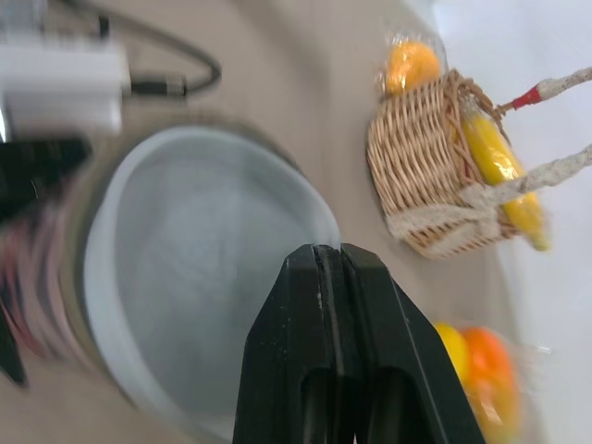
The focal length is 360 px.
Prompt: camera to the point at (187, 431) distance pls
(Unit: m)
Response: around 0.075m

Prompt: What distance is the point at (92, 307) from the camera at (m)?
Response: around 0.067m

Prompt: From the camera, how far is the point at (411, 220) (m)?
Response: around 0.374m

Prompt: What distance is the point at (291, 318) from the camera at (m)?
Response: around 0.063m

